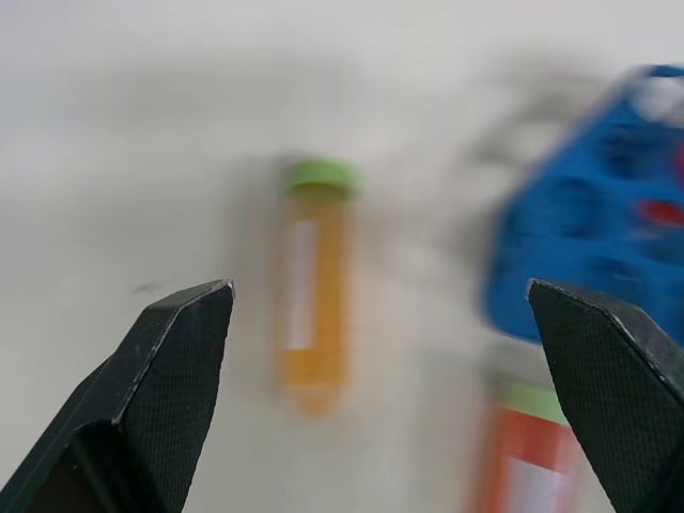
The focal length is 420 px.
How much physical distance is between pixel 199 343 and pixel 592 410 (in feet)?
0.242

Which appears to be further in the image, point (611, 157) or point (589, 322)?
point (611, 157)

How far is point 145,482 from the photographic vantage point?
6.1 centimetres

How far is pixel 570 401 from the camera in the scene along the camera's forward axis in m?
0.083

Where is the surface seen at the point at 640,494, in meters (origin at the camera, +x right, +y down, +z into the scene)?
(0.046, 0.036, 0.064)

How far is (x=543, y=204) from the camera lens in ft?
0.590

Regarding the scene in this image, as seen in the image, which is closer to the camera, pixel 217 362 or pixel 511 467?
pixel 217 362

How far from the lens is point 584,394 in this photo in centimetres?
7.8

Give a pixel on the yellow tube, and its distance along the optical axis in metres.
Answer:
(313, 286), 0.189 metres

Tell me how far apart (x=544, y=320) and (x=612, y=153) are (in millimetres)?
132

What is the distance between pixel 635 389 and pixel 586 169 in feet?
0.470

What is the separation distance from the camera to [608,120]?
0.617 feet

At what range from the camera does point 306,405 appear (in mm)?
188

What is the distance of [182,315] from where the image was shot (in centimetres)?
7.4

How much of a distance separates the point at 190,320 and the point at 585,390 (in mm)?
75

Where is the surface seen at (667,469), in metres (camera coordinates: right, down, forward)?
(0.046, 0.030, 0.059)

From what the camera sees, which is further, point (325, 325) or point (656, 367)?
point (325, 325)

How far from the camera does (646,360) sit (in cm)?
6.3
